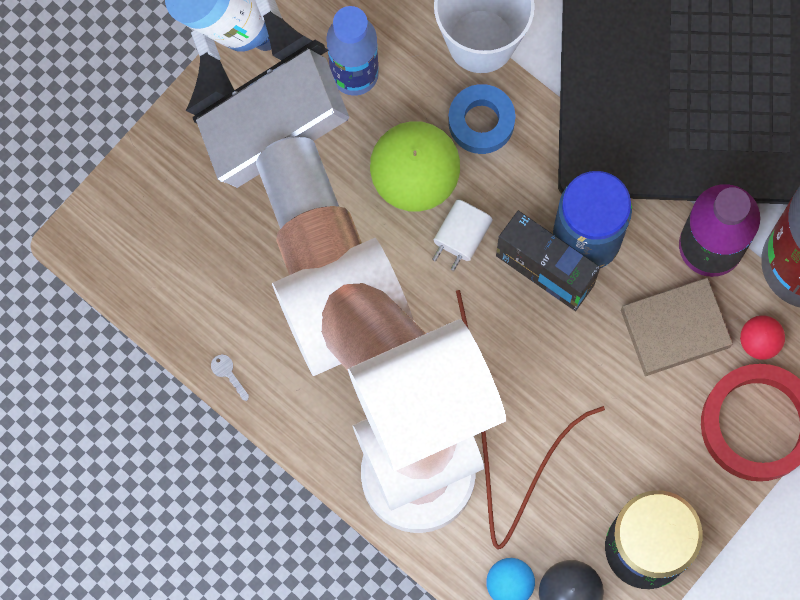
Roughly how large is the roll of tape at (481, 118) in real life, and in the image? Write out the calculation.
True size ≈ 6.5 cm
Edges: (481, 84), (481, 153)
Size in the image = 153 - 84 = 69 px
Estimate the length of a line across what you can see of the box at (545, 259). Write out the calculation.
True size ≈ 9.3 cm
Edges: (503, 230), (590, 290)
Size in the image = √((590 - 503)² + (290 - 230)²) = 106 px
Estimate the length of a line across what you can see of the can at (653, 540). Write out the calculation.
True size ≈ 7.2 cm
Edges: (622, 509), (683, 570)
Size in the image = √((683 - 622)² + (570 - 509)²) = 86 px
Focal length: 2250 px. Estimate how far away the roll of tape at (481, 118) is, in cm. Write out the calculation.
Depth = focal length × true size / size in the image = 2250 × 6.5 / 69 = 212.0 cm
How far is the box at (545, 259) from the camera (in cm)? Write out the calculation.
Depth = focal length × true size / size in the image = 2250 × 9.3 / 106 = 197.4 cm
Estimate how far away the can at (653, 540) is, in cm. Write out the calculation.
Depth = focal length × true size / size in the image = 2250 × 7.2 / 86 = 188.4 cm
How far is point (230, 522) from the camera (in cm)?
265.9
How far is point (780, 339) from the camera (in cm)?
200.0
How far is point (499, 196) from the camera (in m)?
2.066
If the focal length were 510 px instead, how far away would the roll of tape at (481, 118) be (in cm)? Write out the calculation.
Depth = focal length × true size / size in the image = 510 × 6.5 / 69 = 48.0 cm
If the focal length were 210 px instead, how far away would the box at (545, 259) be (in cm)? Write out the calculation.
Depth = focal length × true size / size in the image = 210 × 9.3 / 106 = 18.4 cm
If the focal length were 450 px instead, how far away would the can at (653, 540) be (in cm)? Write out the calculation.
Depth = focal length × true size / size in the image = 450 × 7.2 / 86 = 37.7 cm
